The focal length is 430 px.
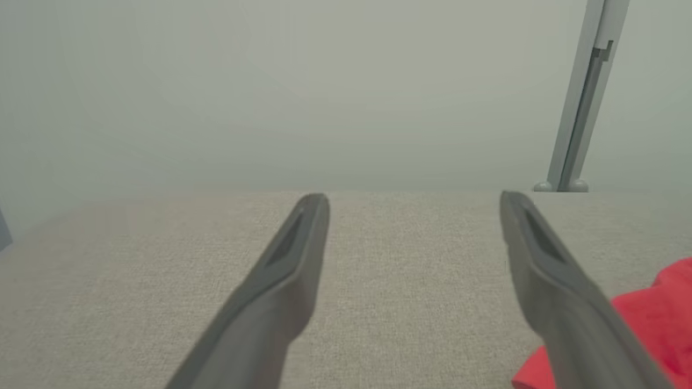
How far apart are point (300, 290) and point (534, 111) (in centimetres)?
71.8

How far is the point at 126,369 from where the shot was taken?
275 millimetres

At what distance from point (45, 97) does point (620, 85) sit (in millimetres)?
920

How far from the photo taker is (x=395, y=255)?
357 mm

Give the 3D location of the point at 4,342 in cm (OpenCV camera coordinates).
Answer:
(-21.3, 9.3, 30.6)

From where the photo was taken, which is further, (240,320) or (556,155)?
(556,155)

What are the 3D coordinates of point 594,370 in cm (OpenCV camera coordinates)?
(3.6, 2.6, 5.8)

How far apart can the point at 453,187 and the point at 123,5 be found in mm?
574

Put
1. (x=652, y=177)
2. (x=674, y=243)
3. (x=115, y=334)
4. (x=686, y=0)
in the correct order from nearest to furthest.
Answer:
1. (x=115, y=334)
2. (x=674, y=243)
3. (x=686, y=0)
4. (x=652, y=177)

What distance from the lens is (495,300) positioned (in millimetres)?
302

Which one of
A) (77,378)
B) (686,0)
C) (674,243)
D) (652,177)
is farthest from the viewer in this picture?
(652,177)

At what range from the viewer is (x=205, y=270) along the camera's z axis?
0.354 m

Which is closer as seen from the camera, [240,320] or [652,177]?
[240,320]

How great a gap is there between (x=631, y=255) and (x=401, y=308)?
214 millimetres

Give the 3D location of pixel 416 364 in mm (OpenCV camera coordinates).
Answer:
(43, 102, 259)

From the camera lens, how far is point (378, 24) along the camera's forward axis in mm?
639

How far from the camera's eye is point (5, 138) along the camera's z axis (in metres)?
0.735

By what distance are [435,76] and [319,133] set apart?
0.691ft

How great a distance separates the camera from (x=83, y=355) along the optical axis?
28.8 centimetres

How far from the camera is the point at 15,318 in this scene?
326 millimetres

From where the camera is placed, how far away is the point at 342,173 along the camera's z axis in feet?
2.483

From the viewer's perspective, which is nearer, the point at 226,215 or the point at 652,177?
the point at 226,215

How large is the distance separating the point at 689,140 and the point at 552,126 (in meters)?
0.288
